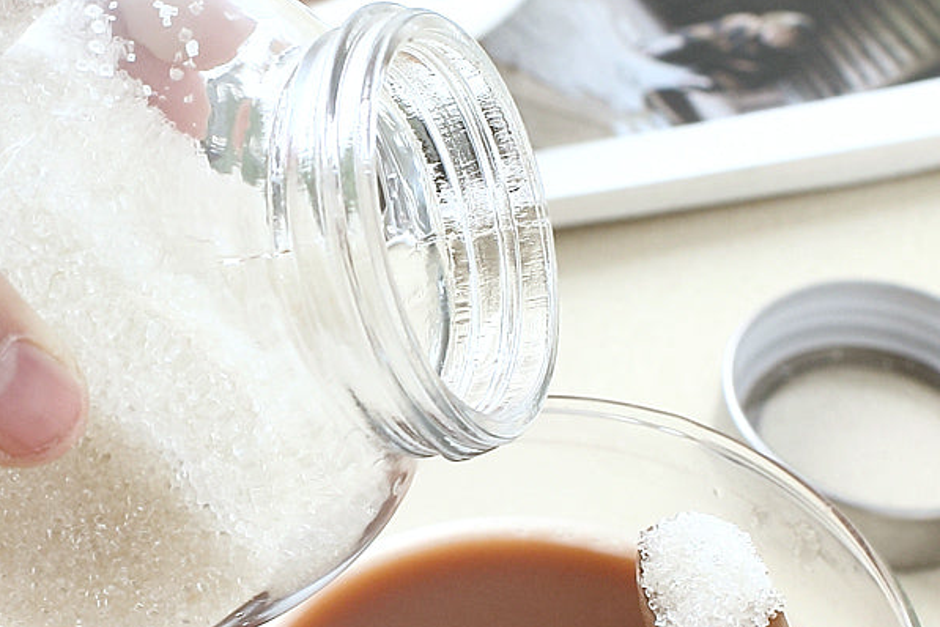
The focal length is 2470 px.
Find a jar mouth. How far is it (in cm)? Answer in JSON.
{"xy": [433, 227], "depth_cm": 32.5}
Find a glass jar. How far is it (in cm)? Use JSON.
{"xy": [194, 287], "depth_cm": 28.6}
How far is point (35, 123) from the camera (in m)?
0.290
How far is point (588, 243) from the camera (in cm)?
49.2
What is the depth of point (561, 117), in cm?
51.0
